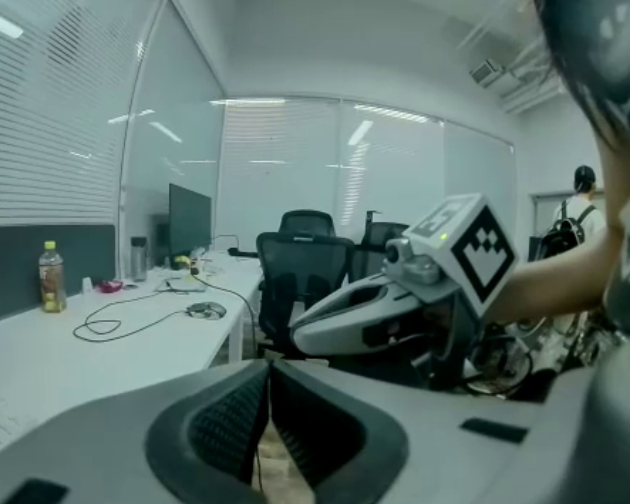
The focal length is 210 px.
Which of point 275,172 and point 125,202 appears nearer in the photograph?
point 125,202

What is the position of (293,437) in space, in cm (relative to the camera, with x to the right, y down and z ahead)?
(-0.6, 8.8, 8.4)

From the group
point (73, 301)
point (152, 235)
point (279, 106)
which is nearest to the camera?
point (73, 301)

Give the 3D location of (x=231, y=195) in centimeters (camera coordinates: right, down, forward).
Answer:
(-81.6, -56.7, 197.1)

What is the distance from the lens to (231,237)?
199.7cm

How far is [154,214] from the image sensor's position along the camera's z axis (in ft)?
3.142

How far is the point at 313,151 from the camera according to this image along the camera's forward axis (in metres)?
2.022

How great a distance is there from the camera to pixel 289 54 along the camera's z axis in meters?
1.862

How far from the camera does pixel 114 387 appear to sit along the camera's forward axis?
21.7cm

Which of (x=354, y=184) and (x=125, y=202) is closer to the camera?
(x=125, y=202)

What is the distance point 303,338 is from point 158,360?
0.362 metres

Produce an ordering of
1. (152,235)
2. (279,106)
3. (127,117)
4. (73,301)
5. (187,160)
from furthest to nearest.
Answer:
1. (279,106)
2. (187,160)
3. (152,235)
4. (127,117)
5. (73,301)

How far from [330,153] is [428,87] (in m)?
1.520

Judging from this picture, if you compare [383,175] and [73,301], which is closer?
[73,301]

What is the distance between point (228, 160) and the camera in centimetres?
193.6

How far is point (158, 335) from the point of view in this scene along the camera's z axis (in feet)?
1.329

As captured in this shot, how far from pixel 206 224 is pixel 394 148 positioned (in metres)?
1.959

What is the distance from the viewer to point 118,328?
37.8 cm

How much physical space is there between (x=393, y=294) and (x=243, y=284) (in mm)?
883

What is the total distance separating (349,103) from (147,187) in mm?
2088

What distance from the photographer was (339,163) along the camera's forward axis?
205.7 centimetres

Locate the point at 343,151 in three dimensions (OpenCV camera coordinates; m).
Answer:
(0.307, -0.988, 2.053)

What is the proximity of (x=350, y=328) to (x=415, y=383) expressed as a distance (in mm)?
97
